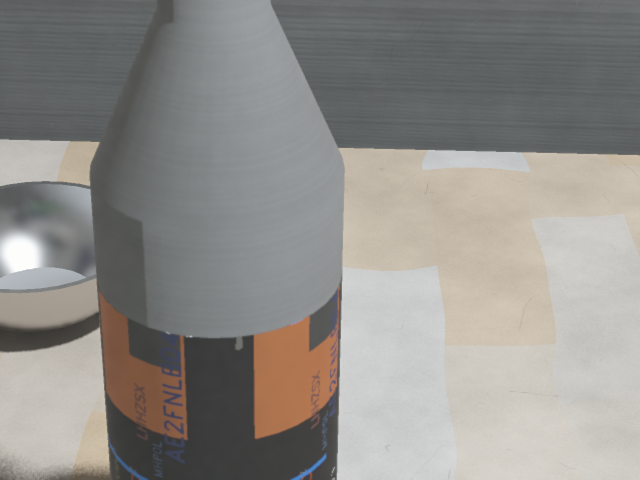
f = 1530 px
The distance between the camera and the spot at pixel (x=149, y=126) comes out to 427 millimetres.
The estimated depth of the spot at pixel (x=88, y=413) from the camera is 657 millimetres.
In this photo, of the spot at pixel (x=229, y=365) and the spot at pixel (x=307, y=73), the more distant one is the spot at pixel (x=307, y=73).
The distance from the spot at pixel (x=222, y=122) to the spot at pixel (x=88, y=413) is 269 millimetres.
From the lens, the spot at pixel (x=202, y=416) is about 458 millimetres away.
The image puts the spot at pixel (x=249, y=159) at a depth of 424 millimetres.
